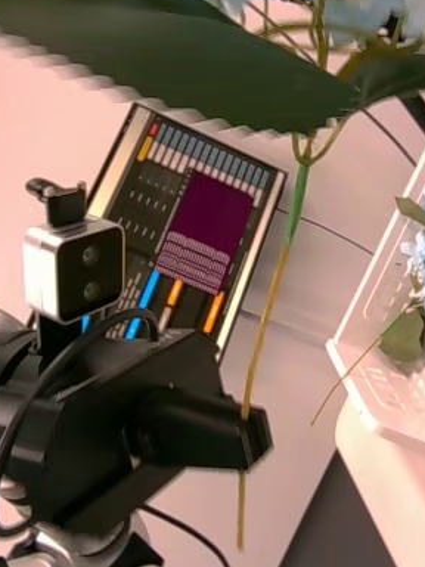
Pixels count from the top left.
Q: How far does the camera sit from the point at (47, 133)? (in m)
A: It's about 2.266 meters away.
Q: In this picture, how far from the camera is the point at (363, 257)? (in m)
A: The point at (363, 257) sits about 2.408 meters away.
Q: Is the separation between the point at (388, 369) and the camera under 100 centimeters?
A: yep
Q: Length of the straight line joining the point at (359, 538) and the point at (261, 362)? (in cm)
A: roughly 79.8 centimeters
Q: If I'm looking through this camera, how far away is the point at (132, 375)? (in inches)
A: 10.6 inches from the camera.
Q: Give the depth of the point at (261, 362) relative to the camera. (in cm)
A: 249.7 centimeters from the camera.
